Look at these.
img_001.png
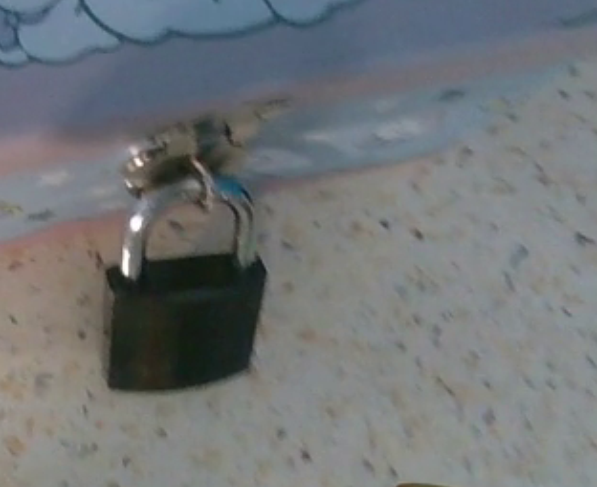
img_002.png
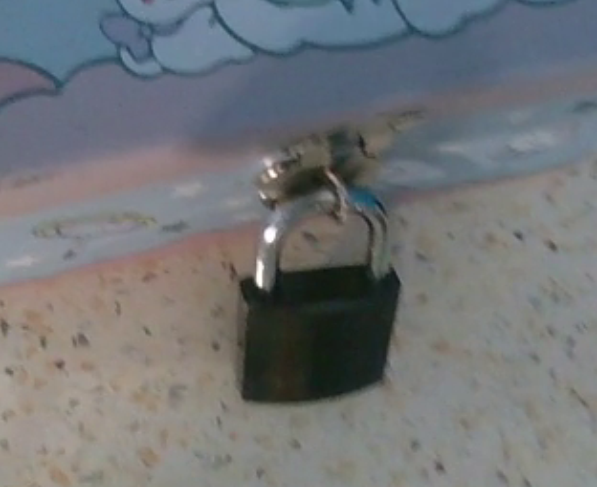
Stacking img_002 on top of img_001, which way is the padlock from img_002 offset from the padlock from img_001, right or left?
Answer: right
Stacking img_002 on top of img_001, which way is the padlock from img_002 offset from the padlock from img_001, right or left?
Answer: right
